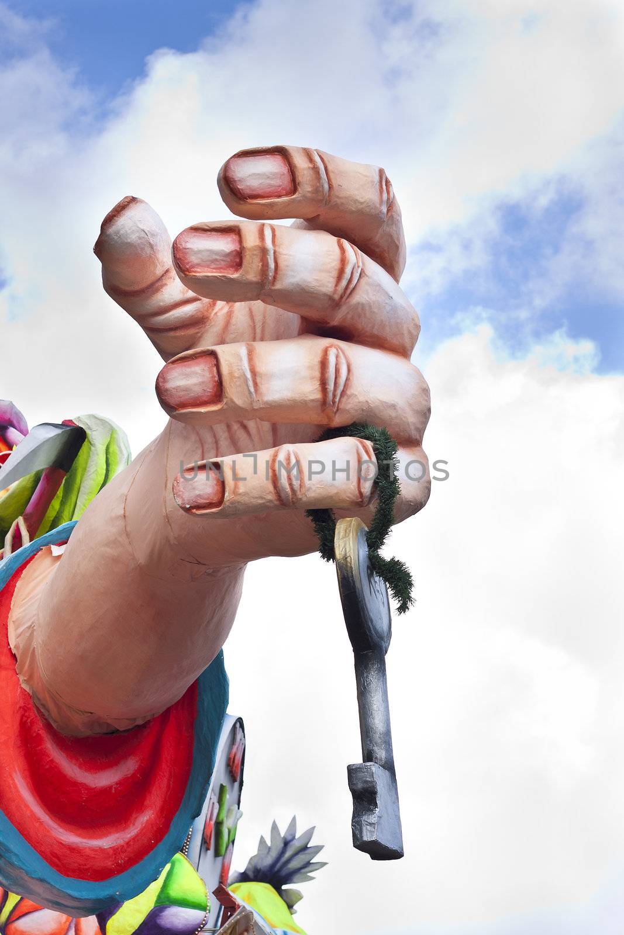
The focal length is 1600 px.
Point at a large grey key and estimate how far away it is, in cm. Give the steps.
Position in the image: (371, 695)
Endpoints: (354, 518), (382, 858)
Size in the image = √((382 − 354)² + (858 − 518)²) = 341 px
Physical size ≈ 86.4 cm
Depth = focal length × physical size ÷ size in the image = 1600 × 86.4 ÷ 341 = 405.4 cm
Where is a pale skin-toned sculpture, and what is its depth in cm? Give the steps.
Position in the image: (228, 404)
Endpoints: (79, 731), (355, 166)
Size in the image = √((355 − 79)² + (731 − 166)²) = 629 px
Physical size ≈ 179.3 cm
Depth = focal length × physical size ÷ size in the image = 1600 × 179.3 ÷ 629 = 456.1 cm
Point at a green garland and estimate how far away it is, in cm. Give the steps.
Position in the image: (381, 515)
Endpoints: (357, 422), (399, 612)
Size in the image = √((399 − 357)² + (612 − 422)²) = 195 px
Physical size ≈ 52.3 cm
Depth = focal length × physical size ÷ size in the image = 1600 × 52.3 ÷ 195 = 429.1 cm
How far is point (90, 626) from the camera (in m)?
5.203
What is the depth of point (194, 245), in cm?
424.7
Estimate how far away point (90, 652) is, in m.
5.232
